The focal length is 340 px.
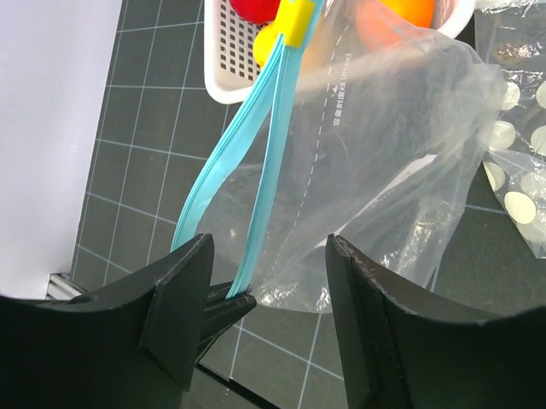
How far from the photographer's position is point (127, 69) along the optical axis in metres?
0.627

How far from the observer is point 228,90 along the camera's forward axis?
1.214 ft

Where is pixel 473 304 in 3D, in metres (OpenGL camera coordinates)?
(0.190, -0.096, -0.317)

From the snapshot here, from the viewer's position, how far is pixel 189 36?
54.7 cm

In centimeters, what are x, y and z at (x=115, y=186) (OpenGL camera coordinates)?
(-29.4, 3.3, -61.7)

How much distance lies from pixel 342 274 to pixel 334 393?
1.088 feet

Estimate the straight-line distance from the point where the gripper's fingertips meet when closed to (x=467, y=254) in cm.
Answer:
25.9

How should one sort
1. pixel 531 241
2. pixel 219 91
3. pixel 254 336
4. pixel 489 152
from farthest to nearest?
1. pixel 254 336
2. pixel 219 91
3. pixel 489 152
4. pixel 531 241

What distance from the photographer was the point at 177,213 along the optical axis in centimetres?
52.7

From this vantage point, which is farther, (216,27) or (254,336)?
(254,336)

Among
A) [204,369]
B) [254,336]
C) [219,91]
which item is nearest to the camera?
[219,91]

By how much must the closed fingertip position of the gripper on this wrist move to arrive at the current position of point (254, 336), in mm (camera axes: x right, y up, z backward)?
(-23, -156, -289)

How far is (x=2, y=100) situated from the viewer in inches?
22.40

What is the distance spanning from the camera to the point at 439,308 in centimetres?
7.8

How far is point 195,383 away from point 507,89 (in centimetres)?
52.1

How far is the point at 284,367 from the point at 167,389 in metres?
0.361

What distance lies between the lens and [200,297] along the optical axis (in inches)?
4.74

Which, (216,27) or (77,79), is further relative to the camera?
(77,79)

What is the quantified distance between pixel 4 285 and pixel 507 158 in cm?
83.6

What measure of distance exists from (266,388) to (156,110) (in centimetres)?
46.6

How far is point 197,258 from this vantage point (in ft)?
0.379

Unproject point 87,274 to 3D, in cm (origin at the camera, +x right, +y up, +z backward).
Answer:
(-36.2, -13.7, -64.2)

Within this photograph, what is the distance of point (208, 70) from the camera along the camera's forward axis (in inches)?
14.66

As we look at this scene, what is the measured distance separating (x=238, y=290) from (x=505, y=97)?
31.1 cm

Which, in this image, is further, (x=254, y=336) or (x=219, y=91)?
(x=254, y=336)

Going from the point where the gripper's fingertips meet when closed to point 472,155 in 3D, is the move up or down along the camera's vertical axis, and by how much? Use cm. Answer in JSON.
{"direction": "up", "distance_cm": 6.4}

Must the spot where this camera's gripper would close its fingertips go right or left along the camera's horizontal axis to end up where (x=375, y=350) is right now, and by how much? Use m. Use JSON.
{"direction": "right", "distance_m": 0.026}
